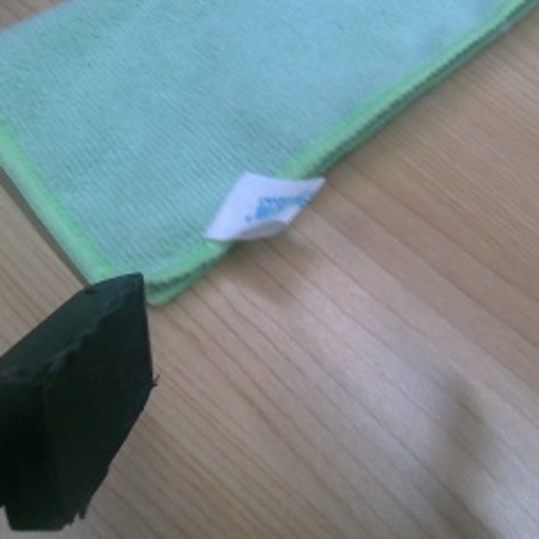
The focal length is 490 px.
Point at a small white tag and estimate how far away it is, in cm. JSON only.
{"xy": [266, 201], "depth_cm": 13.9}
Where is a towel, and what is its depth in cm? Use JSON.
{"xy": [133, 99], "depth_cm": 16.6}
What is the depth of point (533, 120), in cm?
17.1
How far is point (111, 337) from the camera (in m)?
0.077
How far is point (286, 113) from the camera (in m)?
0.163
